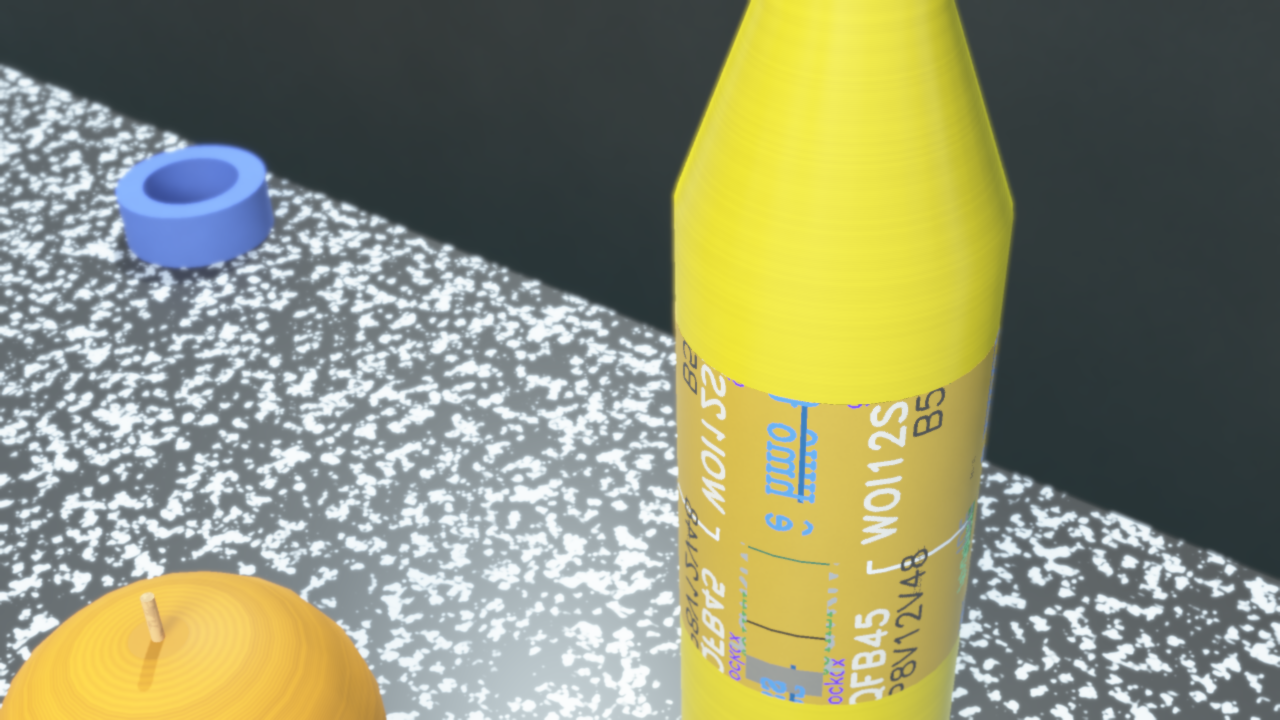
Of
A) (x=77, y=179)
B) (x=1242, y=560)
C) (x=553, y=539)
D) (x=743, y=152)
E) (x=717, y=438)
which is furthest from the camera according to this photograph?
(x=1242, y=560)

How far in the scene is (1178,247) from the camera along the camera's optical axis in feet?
2.37

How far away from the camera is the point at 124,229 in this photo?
54.2 cm

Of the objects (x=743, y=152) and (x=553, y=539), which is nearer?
(x=743, y=152)

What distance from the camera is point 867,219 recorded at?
0.26 meters

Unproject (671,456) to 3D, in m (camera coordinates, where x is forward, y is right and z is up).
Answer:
(0.446, 0.009, -0.027)

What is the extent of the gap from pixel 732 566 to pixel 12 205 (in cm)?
36.9

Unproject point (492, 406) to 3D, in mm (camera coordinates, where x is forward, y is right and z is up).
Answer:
(467, -43, -14)

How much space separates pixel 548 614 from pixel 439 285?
15.7cm

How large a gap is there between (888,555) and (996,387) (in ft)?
1.79

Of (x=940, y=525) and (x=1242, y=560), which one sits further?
(x=1242, y=560)

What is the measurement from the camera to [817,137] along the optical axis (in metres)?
0.26

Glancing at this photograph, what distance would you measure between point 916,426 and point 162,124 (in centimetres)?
100.5

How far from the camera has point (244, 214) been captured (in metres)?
0.53

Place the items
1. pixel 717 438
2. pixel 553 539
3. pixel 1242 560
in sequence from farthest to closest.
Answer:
1. pixel 1242 560
2. pixel 553 539
3. pixel 717 438

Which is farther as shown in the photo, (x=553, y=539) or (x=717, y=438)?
(x=553, y=539)

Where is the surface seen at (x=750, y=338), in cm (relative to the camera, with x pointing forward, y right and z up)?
(27.4, 1.9, 0.4)

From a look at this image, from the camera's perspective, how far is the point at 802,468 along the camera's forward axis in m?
0.28

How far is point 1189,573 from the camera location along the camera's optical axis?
403mm

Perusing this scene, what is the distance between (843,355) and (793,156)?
35mm

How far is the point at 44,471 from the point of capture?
17.64 inches

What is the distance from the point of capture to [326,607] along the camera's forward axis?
0.40 metres

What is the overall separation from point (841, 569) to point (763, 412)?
1.47 inches
